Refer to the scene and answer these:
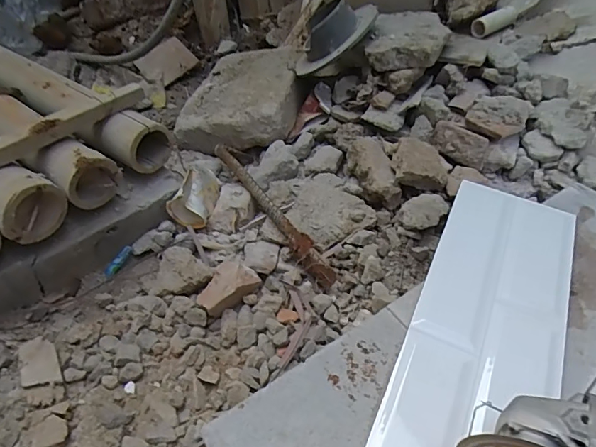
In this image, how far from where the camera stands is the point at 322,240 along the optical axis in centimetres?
61.1

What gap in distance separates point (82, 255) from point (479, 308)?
508mm

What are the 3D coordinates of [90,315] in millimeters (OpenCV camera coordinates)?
(-277, 122, 580)

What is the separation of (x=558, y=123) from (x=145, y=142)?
2.003 feet

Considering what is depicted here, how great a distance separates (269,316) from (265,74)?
1.493ft

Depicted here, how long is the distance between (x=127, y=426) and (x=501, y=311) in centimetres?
42.2

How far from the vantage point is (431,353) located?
1.432 ft

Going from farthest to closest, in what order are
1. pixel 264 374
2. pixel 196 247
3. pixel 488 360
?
pixel 196 247 → pixel 264 374 → pixel 488 360

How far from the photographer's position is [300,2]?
94.3cm

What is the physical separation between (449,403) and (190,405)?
0.901ft

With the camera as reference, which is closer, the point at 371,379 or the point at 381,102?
the point at 371,379

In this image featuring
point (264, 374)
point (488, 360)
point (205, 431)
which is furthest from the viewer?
point (264, 374)

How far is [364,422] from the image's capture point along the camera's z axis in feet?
1.297

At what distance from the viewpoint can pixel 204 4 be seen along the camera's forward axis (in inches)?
38.53

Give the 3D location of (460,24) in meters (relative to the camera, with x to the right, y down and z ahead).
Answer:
(0.291, -0.357, 0.781)

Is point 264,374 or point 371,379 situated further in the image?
point 264,374

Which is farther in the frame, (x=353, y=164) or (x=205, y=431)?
(x=353, y=164)

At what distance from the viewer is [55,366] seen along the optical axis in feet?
1.636

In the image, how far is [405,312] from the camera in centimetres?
47.4

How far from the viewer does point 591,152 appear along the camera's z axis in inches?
25.93

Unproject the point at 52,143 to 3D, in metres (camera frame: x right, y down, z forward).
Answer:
(-0.312, -0.102, 0.554)

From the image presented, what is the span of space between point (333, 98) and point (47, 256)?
0.506m

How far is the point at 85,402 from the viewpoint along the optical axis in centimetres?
48.4
